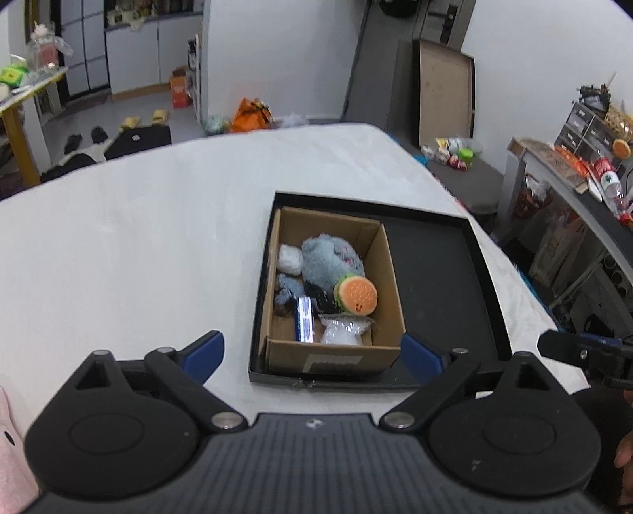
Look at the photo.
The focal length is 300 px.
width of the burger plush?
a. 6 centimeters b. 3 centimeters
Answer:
a
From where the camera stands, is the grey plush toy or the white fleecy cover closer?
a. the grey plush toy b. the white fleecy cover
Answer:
a
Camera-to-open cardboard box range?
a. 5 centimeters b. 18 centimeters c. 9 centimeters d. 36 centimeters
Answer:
d
